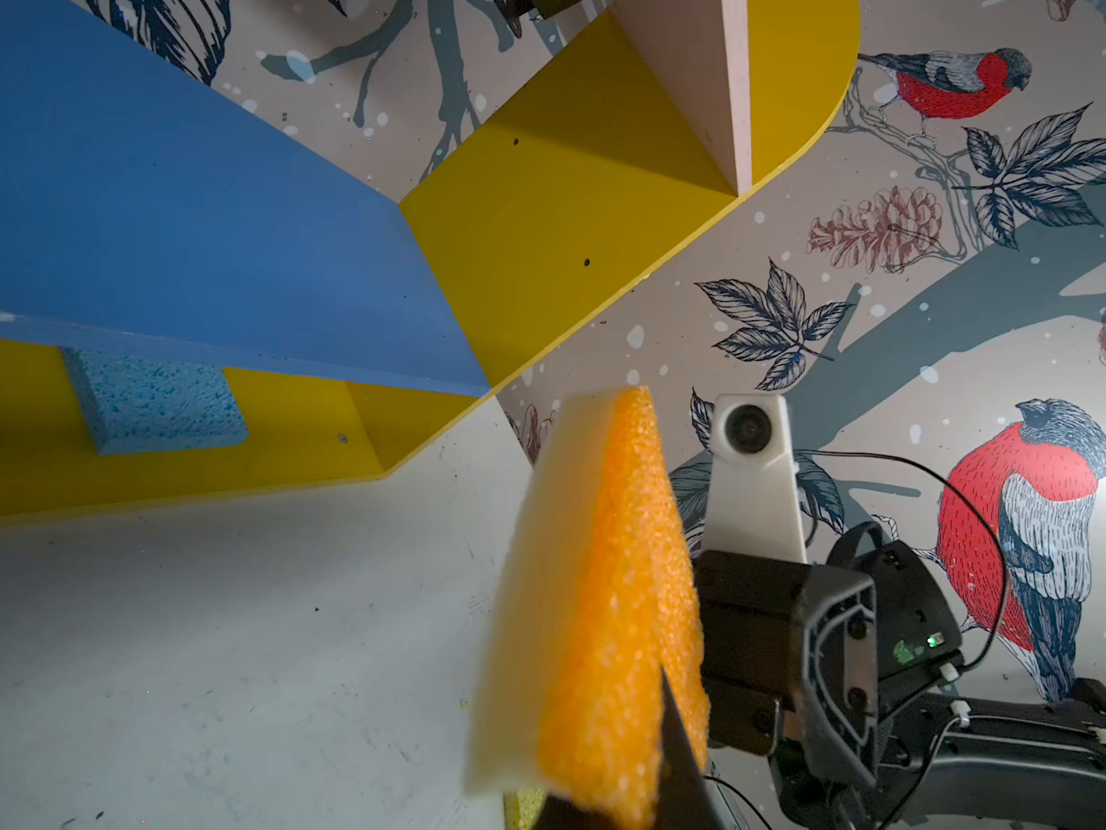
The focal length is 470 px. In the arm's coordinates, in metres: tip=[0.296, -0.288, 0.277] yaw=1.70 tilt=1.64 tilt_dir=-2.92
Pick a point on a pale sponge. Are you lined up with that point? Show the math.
Pale sponge: at (579, 741)
Going straight down, the gripper lands: below the image
Offset right in the image ≈ -0.025 m
Offset up in the image ≈ -0.034 m (as if seen from straight overhead; perspective puts the point's pixel above the landing spot)
Image right, in the arm's axes = (cos(yaw), sin(yaw)) = (cos(1.70), sin(1.70)) = (-0.129, 0.992)
Image up, in the arm's axes = (-sin(yaw), cos(yaw)) = (-0.992, -0.129)
Move = offset right * image right + offset up * image up = -0.025 * (-0.129, 0.992) + (-0.034) * (-0.992, -0.129) = (0.037, -0.020) m
Goal = tip + move = (0.296, -0.288) + (0.037, -0.020) = (0.333, -0.308) m
Length of the move = sqrt(0.037^2 + (-0.020)^2) = 0.042 m
Lined up (within 0.02 m)? 0.042 >= 0.02, so no
